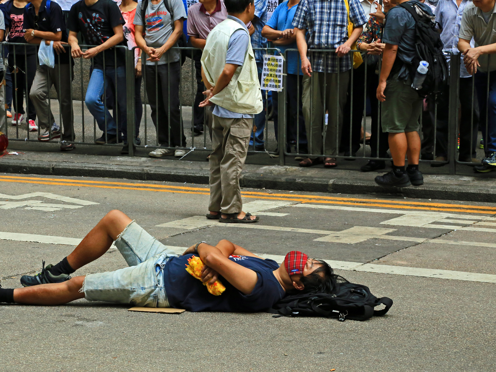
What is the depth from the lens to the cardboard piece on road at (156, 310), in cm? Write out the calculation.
Opposite edges: (128, 309), (184, 311)
Physical size across the line of sight ≈ 33.1 cm
Size in the image = √((184 - 128)² + (311 - 309)²) = 56 px
Focal length ≈ 1560 px
Distance = focal length · physical size / size in the image = 1560 · 33.1 / 56 = 922.1 cm
